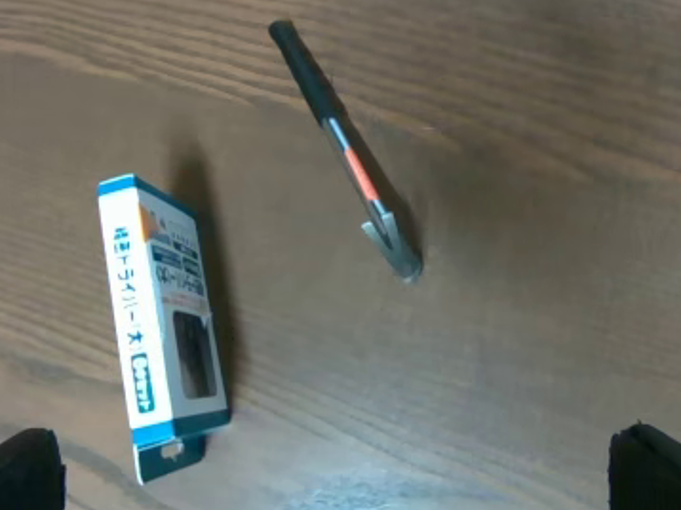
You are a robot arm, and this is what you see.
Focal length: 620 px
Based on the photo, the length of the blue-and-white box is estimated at 15.1 cm.
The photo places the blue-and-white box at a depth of 31.3 cm.
